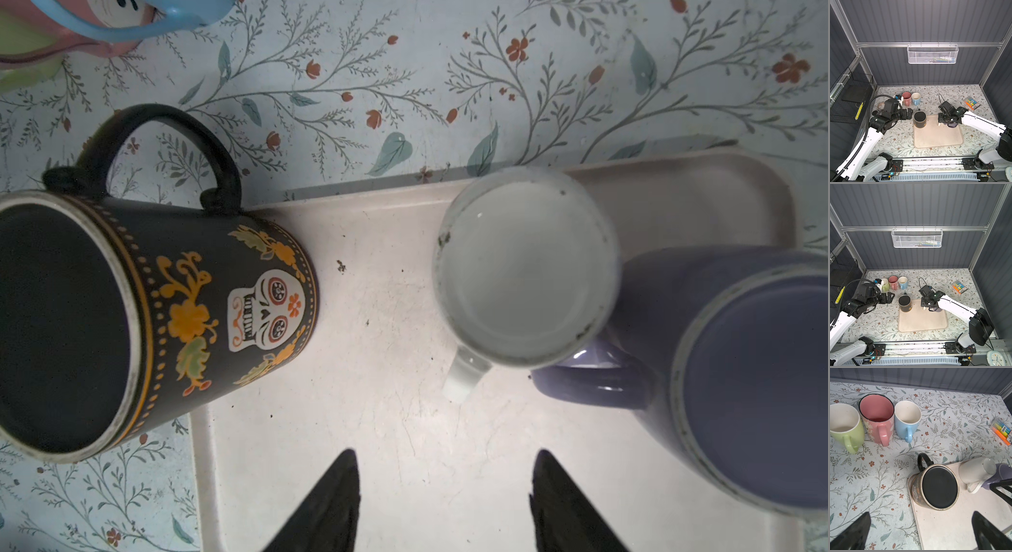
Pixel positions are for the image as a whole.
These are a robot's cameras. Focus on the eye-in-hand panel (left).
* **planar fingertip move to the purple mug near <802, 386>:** Right 11 cm, up 2 cm
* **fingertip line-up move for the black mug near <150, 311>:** Left 11 cm, up 2 cm
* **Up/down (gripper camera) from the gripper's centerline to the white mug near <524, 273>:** Up
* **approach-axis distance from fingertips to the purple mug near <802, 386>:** 1 cm
